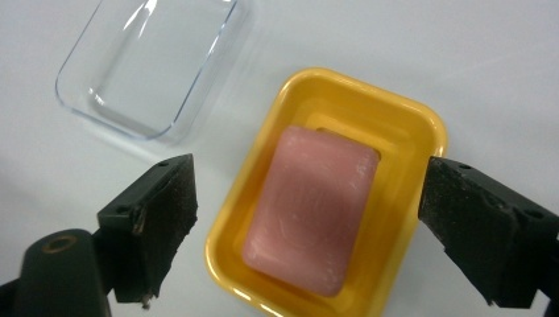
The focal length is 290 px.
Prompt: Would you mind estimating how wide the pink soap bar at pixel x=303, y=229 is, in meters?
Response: Around 0.050 m, I'd say.

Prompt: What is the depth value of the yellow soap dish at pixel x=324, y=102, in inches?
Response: 6.8 in, roughly.

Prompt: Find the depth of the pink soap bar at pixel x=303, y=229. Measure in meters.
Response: That's 0.139 m.

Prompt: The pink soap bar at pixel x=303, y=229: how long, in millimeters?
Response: 77 mm or so.

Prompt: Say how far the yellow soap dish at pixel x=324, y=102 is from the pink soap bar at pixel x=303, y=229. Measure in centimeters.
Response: Just about 7.8 cm.

